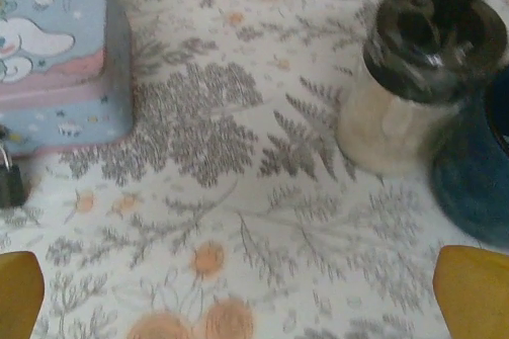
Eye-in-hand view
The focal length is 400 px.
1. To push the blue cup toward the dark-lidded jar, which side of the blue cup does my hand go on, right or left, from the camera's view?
right
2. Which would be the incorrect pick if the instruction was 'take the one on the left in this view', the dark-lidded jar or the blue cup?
the blue cup
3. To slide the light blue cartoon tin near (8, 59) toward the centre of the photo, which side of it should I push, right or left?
left
